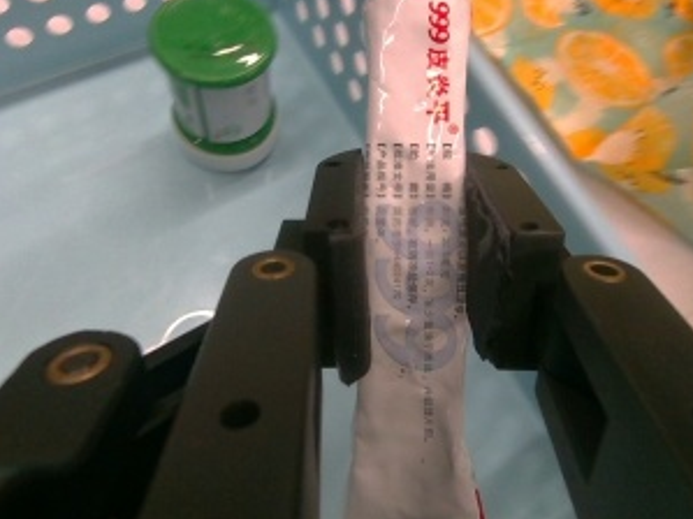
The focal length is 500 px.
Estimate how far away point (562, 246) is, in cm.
8.1
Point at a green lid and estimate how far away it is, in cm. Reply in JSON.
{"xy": [212, 33], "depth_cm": 15.7}
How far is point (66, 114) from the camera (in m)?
0.20
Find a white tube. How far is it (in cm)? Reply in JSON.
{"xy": [413, 483], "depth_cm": 9.5}
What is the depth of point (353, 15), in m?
0.17
